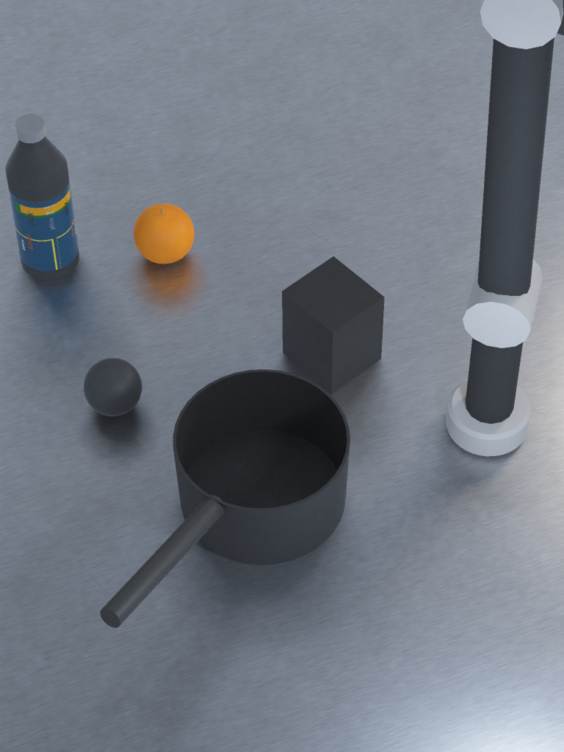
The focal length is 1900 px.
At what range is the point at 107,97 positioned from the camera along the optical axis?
225.9cm

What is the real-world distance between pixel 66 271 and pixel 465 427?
1.583 ft

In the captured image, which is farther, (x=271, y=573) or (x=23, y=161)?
(x=23, y=161)

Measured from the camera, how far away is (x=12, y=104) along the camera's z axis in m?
2.253

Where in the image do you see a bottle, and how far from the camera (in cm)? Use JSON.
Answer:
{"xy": [41, 203], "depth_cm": 198.3}

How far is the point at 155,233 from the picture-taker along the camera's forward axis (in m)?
2.045

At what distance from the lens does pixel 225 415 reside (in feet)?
6.258

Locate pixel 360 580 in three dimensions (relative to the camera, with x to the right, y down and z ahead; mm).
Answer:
(76, 197, 1829)

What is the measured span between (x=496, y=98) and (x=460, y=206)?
1.847 ft

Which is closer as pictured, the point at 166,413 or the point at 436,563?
the point at 436,563

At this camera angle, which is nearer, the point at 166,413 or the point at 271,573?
the point at 271,573

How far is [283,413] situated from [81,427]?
21.0cm

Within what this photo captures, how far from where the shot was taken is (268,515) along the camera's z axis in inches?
69.80

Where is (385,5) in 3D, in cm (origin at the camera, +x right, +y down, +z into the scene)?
(12.8, -46.0, 236.0)

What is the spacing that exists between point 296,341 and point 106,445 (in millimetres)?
224

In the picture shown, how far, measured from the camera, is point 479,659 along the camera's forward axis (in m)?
1.773

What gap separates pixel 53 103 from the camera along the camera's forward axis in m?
2.254

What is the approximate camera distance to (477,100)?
88.60 inches

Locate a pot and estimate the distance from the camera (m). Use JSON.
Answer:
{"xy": [253, 465], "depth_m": 1.911}
